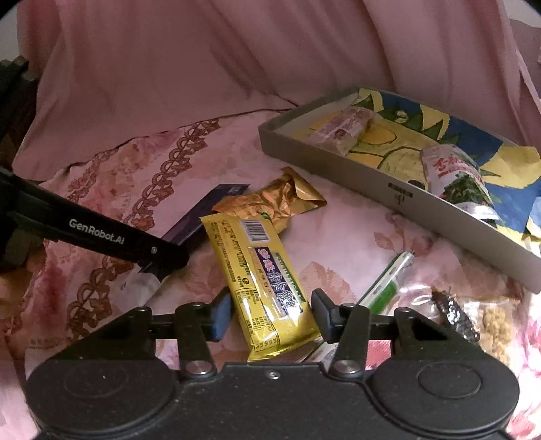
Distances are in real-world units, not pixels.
> Work out how far point (x=317, y=421) is from point (x=140, y=423).
Approximately 3.6cm.
> Work out whether point (x=199, y=39) or point (x=412, y=327) is the more distant one.
Point (x=199, y=39) is the more distant one.
> Find the crumpled gold wrapper and give the pixel.
(x=281, y=200)
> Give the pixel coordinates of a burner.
I can't tell, because I don't see any burner.
